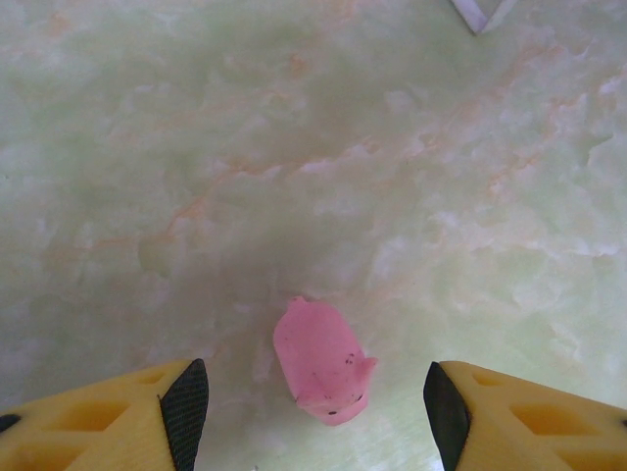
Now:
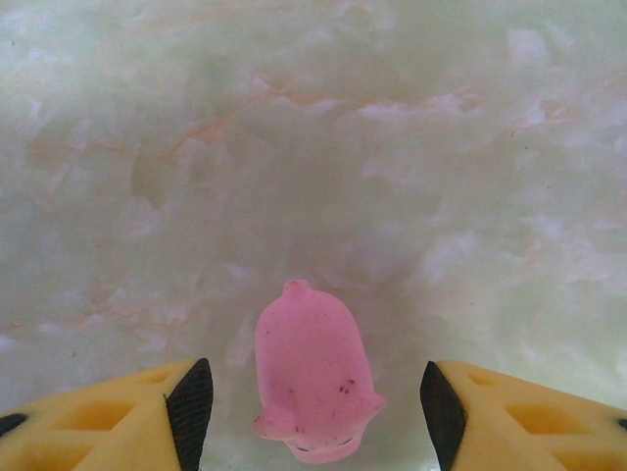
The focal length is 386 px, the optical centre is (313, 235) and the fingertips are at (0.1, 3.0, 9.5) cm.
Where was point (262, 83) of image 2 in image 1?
[223, 165]
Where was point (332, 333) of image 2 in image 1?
[331, 326]
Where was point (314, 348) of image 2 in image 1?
[321, 339]
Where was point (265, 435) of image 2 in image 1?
[307, 405]
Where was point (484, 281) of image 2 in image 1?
[417, 265]
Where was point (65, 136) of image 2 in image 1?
[73, 240]
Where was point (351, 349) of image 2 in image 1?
[346, 335]
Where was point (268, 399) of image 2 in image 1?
[300, 384]
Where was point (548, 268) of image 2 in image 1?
[455, 246]
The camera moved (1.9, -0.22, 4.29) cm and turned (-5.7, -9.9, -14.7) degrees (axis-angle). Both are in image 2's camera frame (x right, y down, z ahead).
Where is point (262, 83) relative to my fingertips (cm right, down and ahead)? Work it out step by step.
Match in image 1: (223, 165)
Lens distortion: small
With the camera's turn undone = (223, 165) rotated by (5.7, 9.9, 14.7) degrees = (315, 114)
Disparity in x = 315 - 262 = 53 px
Pixels from centre = 315 - 313 = 2 px
Depth = (focal length * move right - pixels from centre * move ahead) / disparity = (386 * 1.9 - 2 * 4.29) / 53 = (733.4 - 8.58) / 53 = 724.82 / 53 = 13.7 cm
Right of the camera = (x - centre x) * depth / focal length = (262 - 313) * 13.7 / 386 = -1.8 cm
Down from the camera = (y - centre y) * depth / focal length = (83 - 235) * 13.7 / 386 = -5.4 cm
From the fingertips = (right, down, depth) - fingertips = (-1.8, -5.4, 13.7) - (0.1, 3.0, 9.5) = (-1.9, -8.4, 4.2) cm
Between the fingers? no
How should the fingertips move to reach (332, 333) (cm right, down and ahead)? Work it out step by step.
Match in image 1: (331, 326)
Lens distortion: small
With the camera's turn undone = (331, 326) rotated by (5.7, 9.9, 14.7) degrees = (378, 298)
Disparity in x = 378 - 332 = 46 px
Pixels from centre = 378 - 313 = 65 px
Depth = (focal length * move right - pixels from centre * move ahead) / disparity = (386 * 1.9 - 65 * 4.29) / 46 = (733.4 - 278.85) / 46 = 454.55 / 46 = 9.9 cm
Right of the camera = (x - centre x) * depth / focal length = (332 - 313) * 9.9 / 386 = 0.5 cm
Down from the camera = (y - centre y) * depth / focal length = (333 - 235) * 9.9 / 386 = 2.5 cm
From the fingertips = (right, down, depth) - fingertips = (0.5, 2.5, 9.9) - (0.1, 3.0, 9.5) = (0.4, -0.5, 0.4) cm
Between the fingers? maybe
